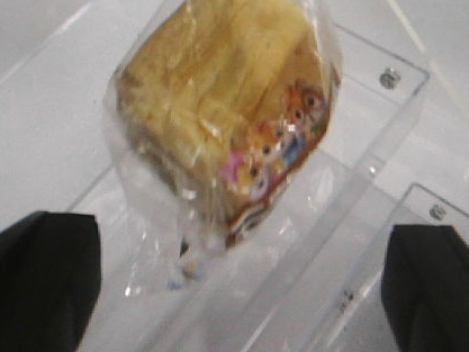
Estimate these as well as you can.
Looking through the camera, the bread is about one hundred sixty-five millimetres away.
The bread measures sixty-five millimetres across.
